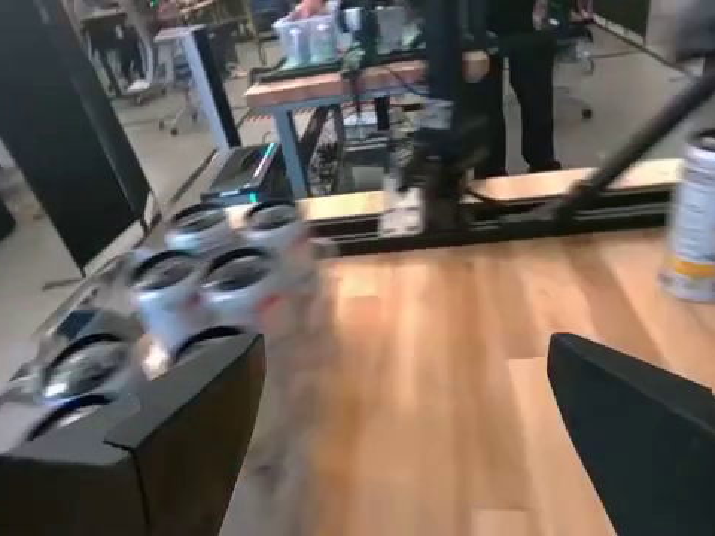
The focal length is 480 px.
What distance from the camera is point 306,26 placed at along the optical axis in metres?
1.597

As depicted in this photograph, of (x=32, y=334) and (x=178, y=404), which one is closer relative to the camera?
(x=178, y=404)

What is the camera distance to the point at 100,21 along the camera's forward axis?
14.904 feet

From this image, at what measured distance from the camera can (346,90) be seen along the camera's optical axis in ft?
4.961

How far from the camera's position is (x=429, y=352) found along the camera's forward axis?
465 mm

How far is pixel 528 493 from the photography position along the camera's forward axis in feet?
1.091

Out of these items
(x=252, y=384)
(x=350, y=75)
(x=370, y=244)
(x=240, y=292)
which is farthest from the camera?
(x=350, y=75)

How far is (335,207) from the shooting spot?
0.737 m

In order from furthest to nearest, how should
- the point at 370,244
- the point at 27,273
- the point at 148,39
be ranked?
the point at 148,39
the point at 27,273
the point at 370,244

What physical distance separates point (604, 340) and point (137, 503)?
0.454m

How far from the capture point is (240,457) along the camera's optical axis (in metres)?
0.094

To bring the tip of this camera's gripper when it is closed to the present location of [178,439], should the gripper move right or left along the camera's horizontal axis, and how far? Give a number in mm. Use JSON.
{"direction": "left", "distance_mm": 39}

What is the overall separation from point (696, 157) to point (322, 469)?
15.80 inches

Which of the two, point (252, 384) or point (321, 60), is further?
point (321, 60)

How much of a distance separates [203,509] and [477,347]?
1.329ft

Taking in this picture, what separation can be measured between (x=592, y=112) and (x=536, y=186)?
270.0 centimetres

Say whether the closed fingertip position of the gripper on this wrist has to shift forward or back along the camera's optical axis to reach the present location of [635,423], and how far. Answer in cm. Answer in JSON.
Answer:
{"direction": "back", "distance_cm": 3.3}

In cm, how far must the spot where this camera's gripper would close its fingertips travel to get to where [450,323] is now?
39.3

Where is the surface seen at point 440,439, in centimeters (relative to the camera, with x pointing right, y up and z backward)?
(6.6, -13.7, -38.2)

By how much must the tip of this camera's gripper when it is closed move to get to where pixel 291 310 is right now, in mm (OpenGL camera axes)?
(-63, -12, -261)

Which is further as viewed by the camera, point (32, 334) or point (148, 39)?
point (148, 39)

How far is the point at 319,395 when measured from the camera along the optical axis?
0.430m

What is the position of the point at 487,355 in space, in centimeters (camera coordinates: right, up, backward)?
(12.2, -8.1, -44.7)

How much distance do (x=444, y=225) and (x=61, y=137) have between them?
8.106 feet

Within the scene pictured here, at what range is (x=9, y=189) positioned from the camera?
12.147ft

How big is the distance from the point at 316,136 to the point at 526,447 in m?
1.972

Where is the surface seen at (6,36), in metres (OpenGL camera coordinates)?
(-1.559, 1.030, -2.174)
